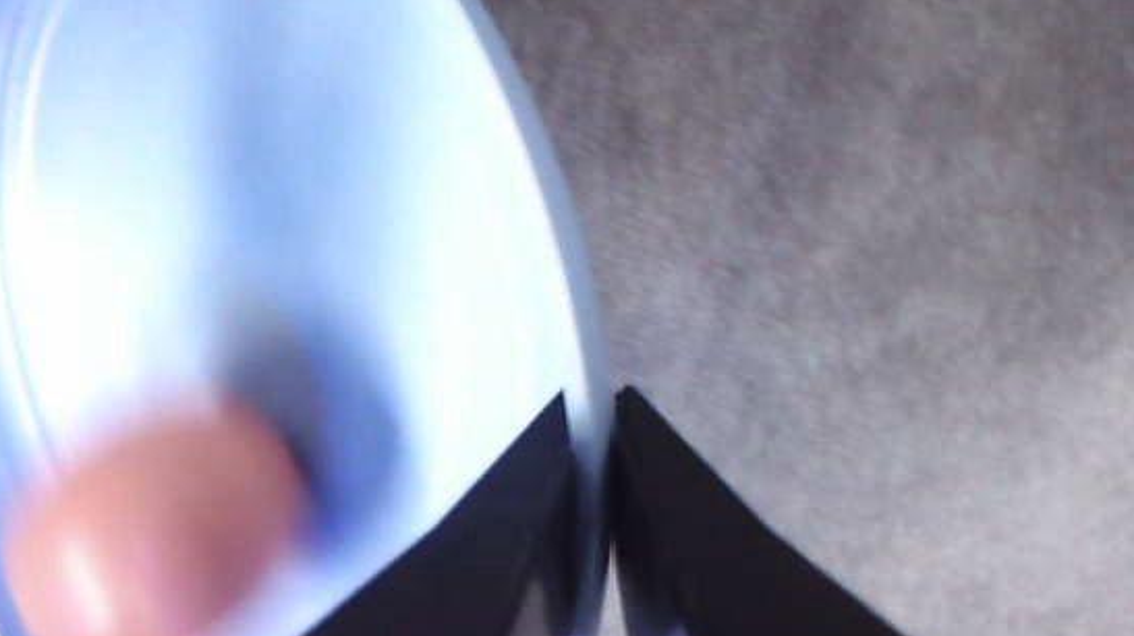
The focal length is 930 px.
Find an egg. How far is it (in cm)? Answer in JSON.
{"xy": [146, 539], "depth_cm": 16.1}
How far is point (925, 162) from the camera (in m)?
0.198
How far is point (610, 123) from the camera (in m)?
0.246
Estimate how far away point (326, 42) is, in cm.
14.9
